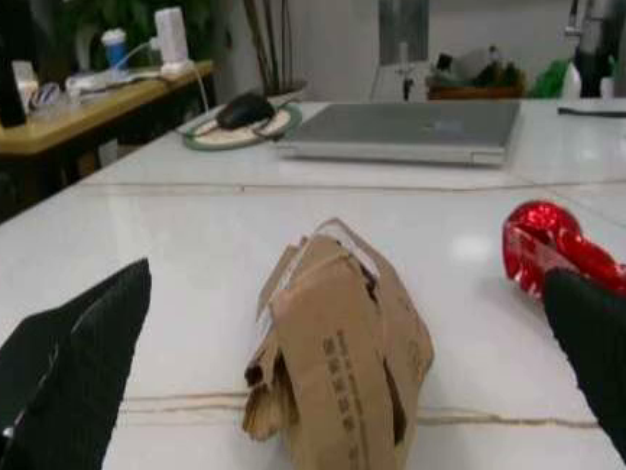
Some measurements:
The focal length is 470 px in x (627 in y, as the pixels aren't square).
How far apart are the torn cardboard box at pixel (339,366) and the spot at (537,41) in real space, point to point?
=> 227.5 cm.
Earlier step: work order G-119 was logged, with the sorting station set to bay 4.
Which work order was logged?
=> G-119
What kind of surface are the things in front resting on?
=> They are on a glossy white surface with thin brownish lines across it.
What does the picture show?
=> A crumpled piece of brown cardboard sits on a white surface between two black gripper fingers, with a crushed red object to the right and a closed laptop behind.
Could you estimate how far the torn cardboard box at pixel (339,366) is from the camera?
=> 18.1 cm.
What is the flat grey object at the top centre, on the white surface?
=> A closed laptop
